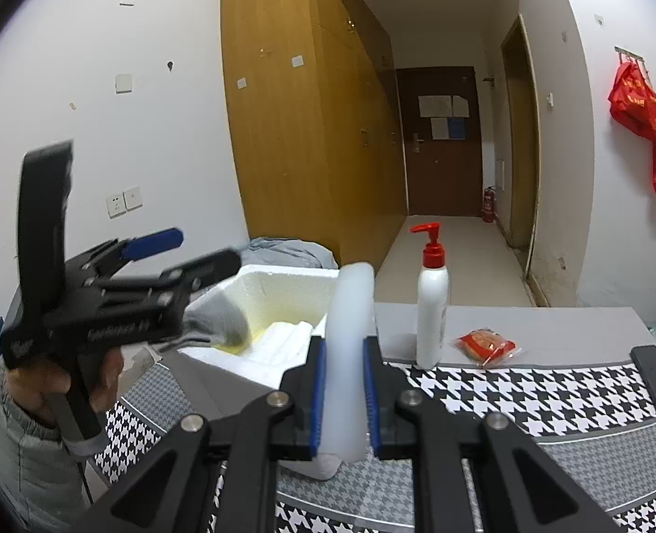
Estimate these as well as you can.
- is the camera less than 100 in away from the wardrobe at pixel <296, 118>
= yes
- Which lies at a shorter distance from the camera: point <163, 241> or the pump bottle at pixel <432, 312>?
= point <163, 241>
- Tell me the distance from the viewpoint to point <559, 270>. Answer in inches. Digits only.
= 47.3
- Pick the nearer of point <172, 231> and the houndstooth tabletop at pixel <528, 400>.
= point <172, 231>
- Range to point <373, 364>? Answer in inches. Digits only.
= 3.9
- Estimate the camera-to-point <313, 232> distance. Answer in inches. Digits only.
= 60.7
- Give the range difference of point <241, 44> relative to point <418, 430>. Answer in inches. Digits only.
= 44.1
